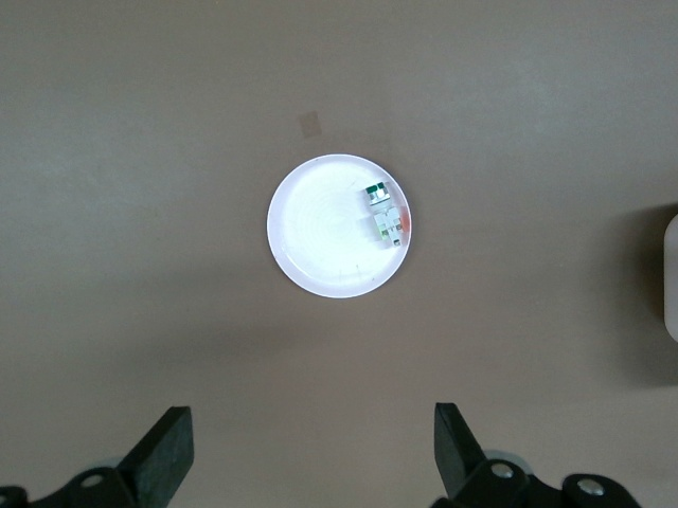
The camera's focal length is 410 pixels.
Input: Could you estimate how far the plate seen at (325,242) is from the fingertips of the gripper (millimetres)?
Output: 392 mm
